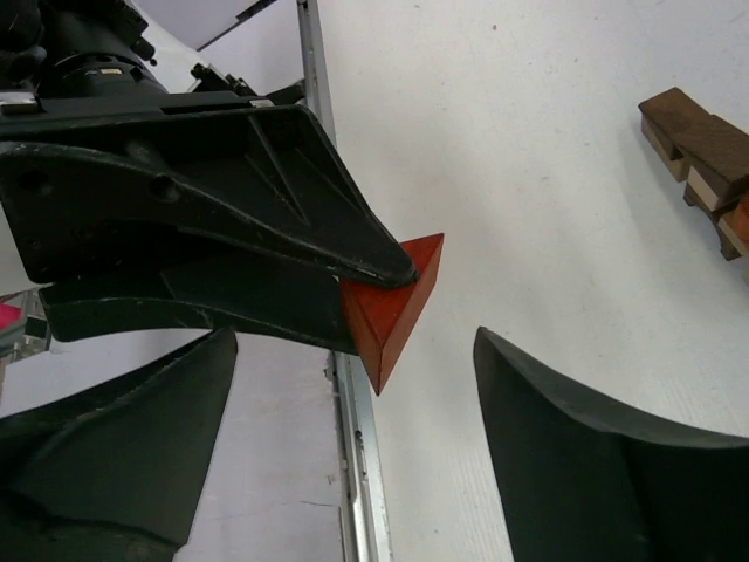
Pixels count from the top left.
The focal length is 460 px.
1. A tray lid slides in from the camera's right side. Which is hidden first: the tower located at 702,164 or the reddish-brown wedge located at 392,299?
The tower
2. Which side of the tower located at 702,164, left or right in the camera view, faces away from the reddish-brown wedge located at 392,299?
Right
3. Ranked by vertical place in the image, with rank 1 nearest the top edge, which of the tower located at 702,164 or the reddish-brown wedge located at 392,299 has the higher-numbered rank?
The reddish-brown wedge
